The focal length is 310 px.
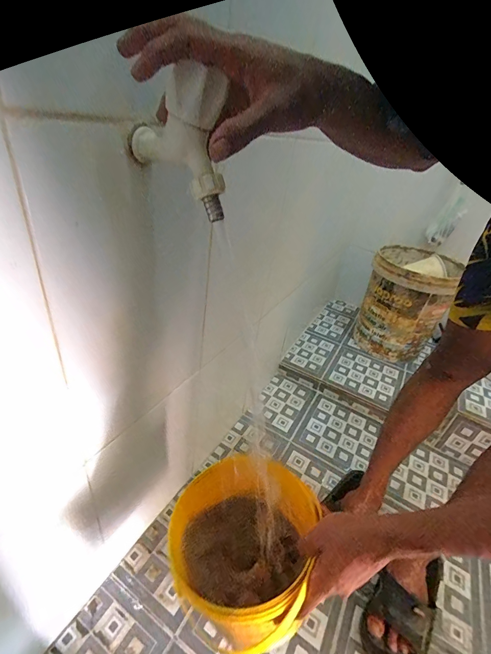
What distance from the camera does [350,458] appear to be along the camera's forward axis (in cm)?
89.5

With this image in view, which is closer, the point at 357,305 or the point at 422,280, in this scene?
the point at 422,280

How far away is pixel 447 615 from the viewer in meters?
0.624

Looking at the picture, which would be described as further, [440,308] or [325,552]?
[440,308]

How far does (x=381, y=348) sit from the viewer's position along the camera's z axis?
116.9 cm

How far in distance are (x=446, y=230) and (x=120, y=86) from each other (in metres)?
1.220

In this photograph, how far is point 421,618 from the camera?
1.905ft

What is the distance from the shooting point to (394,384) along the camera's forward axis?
107.9cm

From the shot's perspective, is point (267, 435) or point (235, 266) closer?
point (235, 266)

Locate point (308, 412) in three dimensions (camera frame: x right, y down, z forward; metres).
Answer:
(0.204, 0.276, 1.015)

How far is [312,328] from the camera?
1.311 metres

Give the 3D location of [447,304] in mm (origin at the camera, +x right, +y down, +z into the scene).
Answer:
(665, -75, 1031)

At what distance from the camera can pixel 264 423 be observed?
96.1 cm

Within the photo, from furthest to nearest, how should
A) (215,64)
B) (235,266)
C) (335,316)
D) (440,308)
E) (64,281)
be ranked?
(335,316), (440,308), (235,266), (64,281), (215,64)

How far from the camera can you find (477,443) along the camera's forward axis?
87.7cm

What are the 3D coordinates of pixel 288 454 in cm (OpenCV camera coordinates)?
(12.0, 35.8, 88.3)

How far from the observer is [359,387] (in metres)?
1.060

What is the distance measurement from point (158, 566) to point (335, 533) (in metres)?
0.474

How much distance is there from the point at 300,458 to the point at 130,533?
45.4 cm

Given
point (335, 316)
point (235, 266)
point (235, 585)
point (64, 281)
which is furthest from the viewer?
point (335, 316)

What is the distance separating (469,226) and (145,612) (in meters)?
1.428

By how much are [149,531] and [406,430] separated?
1.942 feet

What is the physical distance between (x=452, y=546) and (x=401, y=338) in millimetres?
920
